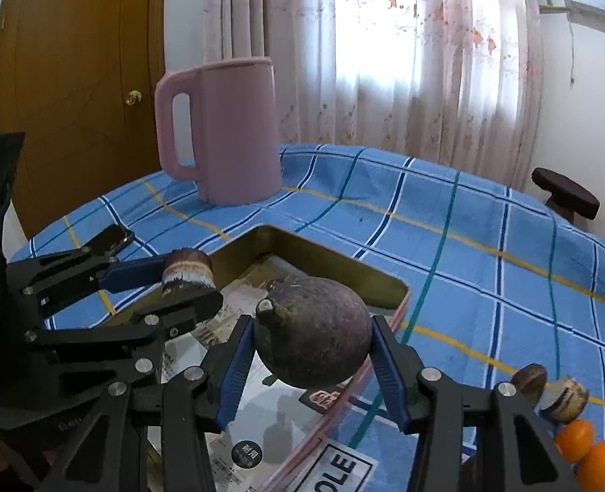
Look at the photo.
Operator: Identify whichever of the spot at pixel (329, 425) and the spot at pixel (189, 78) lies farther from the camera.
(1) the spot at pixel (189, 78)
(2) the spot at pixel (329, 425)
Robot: 1
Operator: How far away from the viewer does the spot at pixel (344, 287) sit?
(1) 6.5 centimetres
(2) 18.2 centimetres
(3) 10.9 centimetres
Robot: 3
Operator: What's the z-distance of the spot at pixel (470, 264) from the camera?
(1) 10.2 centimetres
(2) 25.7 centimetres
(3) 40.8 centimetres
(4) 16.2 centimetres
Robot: 2
